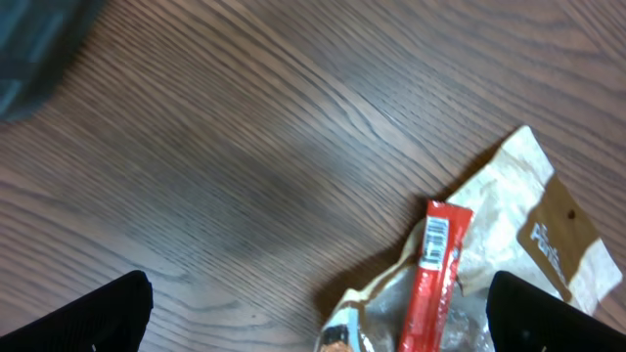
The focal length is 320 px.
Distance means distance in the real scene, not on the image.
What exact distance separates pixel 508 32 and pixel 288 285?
0.223 m

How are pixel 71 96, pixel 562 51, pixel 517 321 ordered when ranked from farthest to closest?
pixel 562 51, pixel 71 96, pixel 517 321

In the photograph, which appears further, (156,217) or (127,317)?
(156,217)

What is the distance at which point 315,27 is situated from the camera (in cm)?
19.2

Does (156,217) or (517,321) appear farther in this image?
(156,217)

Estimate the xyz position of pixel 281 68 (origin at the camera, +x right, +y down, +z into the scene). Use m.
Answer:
(-0.020, -0.066, 0.195)

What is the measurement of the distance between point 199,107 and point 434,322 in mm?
201

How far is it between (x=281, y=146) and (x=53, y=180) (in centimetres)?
14.3

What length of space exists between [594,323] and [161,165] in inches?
8.19

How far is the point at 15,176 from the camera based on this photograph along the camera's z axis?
0.193m

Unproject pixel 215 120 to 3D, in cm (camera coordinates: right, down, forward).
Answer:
(-6.1, -3.5, 19.8)

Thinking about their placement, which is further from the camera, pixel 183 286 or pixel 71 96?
pixel 183 286

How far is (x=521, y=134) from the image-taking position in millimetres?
214

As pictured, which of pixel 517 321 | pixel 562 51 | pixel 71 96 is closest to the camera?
pixel 517 321

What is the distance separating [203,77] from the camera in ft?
0.630

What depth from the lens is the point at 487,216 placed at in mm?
204

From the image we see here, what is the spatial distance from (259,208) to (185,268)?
6.6 cm

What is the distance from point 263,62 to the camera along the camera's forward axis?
19.3cm

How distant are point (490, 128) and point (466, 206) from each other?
57mm

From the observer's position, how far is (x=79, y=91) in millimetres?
187

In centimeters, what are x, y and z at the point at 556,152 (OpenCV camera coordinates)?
(17.1, -1.8, 22.2)

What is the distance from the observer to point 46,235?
202 millimetres

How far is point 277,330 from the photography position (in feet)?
0.756
